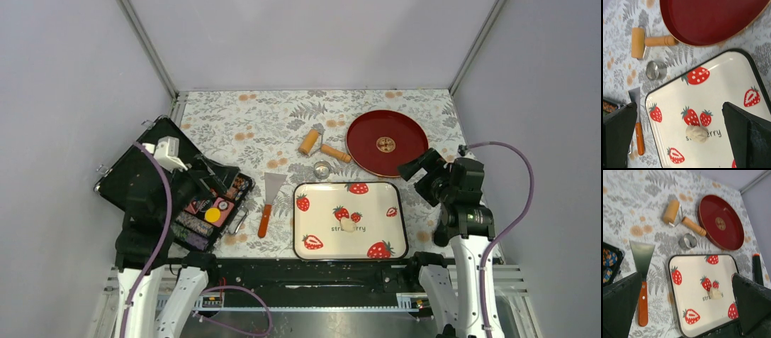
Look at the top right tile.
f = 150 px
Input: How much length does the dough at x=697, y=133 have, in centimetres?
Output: 5.6 centimetres.
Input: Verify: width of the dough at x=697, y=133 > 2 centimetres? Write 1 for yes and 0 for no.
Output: 1
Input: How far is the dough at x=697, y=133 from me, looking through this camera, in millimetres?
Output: 354 millimetres.
